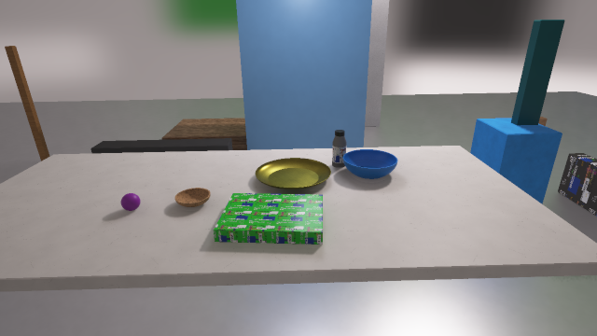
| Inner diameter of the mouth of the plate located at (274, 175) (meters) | 0.215 |
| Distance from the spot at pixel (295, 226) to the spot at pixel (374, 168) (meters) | 0.339 |
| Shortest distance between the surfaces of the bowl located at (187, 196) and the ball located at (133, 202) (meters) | 0.082 |
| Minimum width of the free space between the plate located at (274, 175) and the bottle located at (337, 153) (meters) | 0.042 |
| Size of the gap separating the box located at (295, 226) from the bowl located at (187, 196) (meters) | 0.058 |
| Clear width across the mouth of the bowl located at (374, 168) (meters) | 0.152 |
